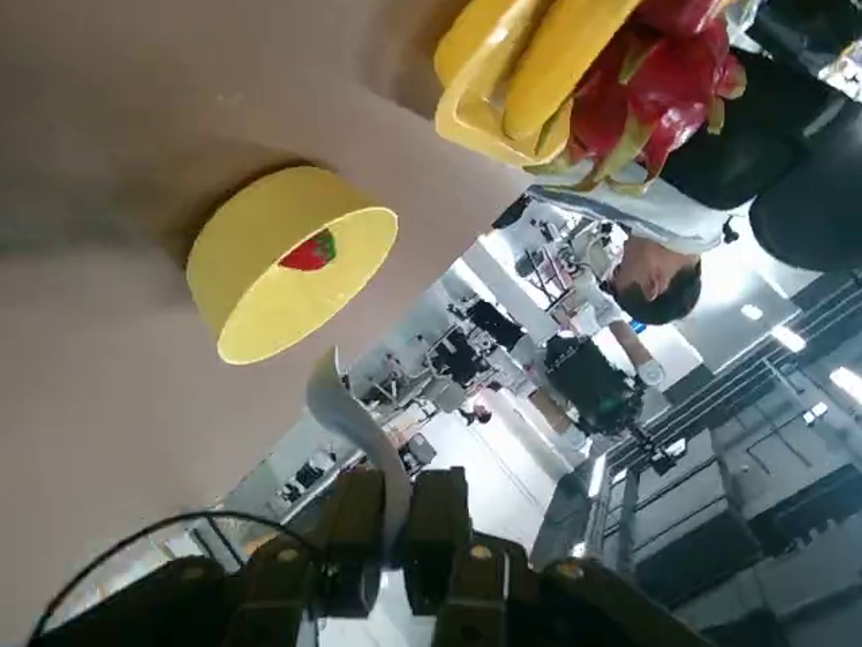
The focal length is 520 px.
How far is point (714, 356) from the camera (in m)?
6.547
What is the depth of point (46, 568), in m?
0.500
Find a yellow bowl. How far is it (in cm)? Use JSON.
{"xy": [259, 303], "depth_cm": 30.4}
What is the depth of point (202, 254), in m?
0.245
